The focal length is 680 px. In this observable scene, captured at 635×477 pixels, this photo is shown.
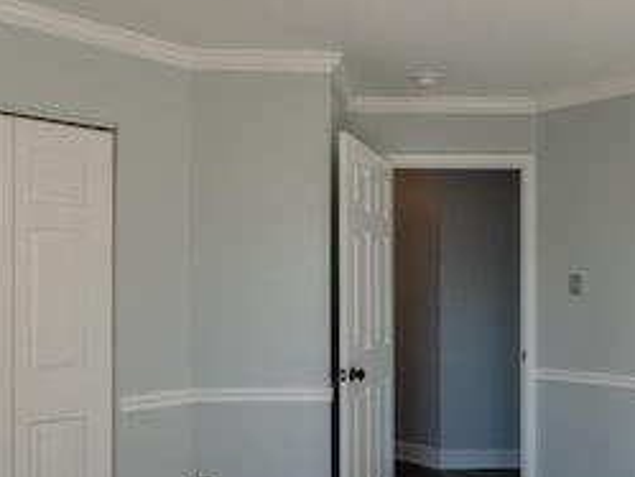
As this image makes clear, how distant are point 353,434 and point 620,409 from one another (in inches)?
57.9

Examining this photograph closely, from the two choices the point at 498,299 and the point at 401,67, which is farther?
the point at 498,299

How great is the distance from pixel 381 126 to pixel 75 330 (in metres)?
1.98

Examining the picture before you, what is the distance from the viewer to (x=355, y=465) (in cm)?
324

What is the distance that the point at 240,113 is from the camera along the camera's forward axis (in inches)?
133

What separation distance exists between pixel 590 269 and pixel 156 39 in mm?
2444

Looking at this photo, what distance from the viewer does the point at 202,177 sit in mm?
3373

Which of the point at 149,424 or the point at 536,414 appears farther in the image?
the point at 536,414

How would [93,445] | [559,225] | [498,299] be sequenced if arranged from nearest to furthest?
1. [93,445]
2. [559,225]
3. [498,299]

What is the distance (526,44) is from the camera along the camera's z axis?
3064mm

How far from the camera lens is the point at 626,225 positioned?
11.3 ft

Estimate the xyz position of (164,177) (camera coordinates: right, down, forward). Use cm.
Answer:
(-65, -26, 331)

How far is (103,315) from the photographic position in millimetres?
3118

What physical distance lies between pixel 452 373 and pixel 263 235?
7.99 feet

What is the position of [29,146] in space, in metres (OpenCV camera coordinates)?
(-1.10, -0.34, 3.03)

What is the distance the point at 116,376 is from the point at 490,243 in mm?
3065

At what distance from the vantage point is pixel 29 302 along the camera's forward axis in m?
2.97

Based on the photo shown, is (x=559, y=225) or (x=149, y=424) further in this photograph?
(x=559, y=225)

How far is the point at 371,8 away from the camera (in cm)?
280

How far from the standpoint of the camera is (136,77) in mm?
3289

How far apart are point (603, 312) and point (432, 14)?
6.03ft

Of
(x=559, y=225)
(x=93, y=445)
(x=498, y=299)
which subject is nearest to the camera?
(x=93, y=445)

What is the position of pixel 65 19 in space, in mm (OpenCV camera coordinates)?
(-971, -862, 3102)
